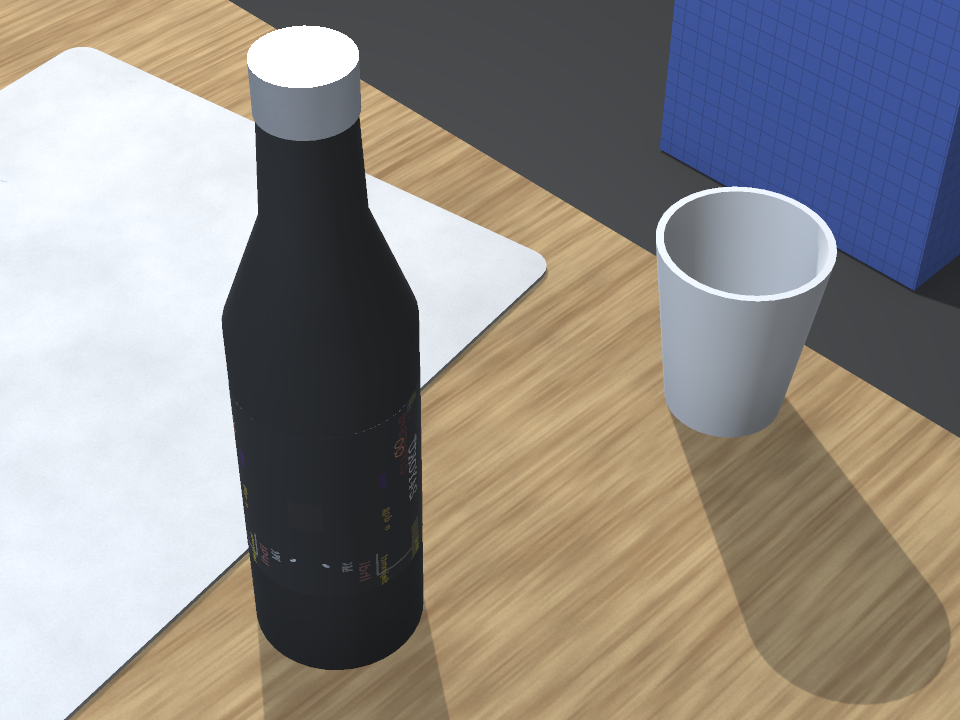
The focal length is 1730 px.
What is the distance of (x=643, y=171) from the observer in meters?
2.104

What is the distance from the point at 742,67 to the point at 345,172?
5.079 feet

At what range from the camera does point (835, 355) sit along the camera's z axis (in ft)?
6.129

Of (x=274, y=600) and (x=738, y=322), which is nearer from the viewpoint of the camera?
(x=274, y=600)

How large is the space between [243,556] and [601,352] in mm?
177

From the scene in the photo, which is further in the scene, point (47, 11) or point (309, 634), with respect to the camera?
point (47, 11)

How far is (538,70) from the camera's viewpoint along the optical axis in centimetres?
226.0

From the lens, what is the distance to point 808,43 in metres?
1.875

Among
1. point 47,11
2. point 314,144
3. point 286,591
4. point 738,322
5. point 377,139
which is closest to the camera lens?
point 314,144

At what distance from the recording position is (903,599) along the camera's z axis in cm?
62.6

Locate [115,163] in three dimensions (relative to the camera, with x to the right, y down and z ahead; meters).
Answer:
(-0.170, -0.092, 0.807)

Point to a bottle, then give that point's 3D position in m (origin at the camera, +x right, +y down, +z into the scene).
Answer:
(324, 372), at (-0.045, 0.004, 0.504)

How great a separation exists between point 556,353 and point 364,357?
0.729ft

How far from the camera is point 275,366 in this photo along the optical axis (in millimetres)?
506

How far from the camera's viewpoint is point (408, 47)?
2296 millimetres

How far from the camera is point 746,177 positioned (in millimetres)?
2046

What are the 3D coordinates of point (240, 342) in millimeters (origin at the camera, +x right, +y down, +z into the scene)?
(-71, -5, 512)

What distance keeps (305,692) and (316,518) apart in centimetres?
8.0
